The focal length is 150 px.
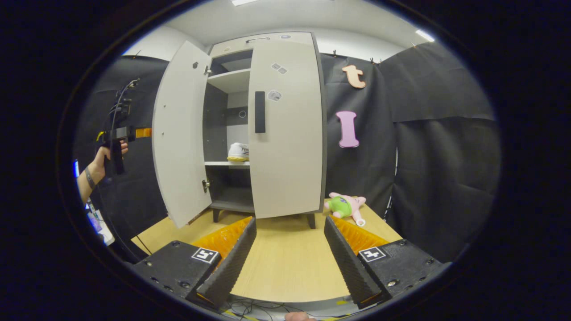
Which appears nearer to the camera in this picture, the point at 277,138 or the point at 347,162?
the point at 277,138

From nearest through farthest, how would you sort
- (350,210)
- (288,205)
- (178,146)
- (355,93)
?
(178,146), (288,205), (350,210), (355,93)

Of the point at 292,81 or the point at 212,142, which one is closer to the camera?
the point at 292,81

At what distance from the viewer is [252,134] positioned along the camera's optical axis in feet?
1.414

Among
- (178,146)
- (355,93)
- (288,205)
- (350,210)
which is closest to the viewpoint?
(178,146)

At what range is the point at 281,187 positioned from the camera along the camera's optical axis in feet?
1.568

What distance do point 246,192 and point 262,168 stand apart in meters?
0.307

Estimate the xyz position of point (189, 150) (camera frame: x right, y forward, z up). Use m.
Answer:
(-0.358, 0.431, 0.056)

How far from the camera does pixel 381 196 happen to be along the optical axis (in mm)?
1033

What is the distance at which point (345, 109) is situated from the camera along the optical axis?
38.35 inches

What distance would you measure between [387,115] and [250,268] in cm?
141.7

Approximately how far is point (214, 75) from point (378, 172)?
1.323m

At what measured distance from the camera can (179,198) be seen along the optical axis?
361mm

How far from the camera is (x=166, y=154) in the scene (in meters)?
0.315

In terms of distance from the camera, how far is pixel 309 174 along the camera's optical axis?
19.45 inches

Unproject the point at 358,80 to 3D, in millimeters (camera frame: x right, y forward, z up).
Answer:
(615, 917, 815)

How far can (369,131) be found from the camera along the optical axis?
38.29 inches

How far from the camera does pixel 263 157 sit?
44.9cm

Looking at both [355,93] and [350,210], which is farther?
[355,93]

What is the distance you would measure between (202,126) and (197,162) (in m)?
0.176

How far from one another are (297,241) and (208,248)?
0.484 m

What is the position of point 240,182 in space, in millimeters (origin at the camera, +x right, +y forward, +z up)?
(-273, 792, -119)

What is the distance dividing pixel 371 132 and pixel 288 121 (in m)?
0.857
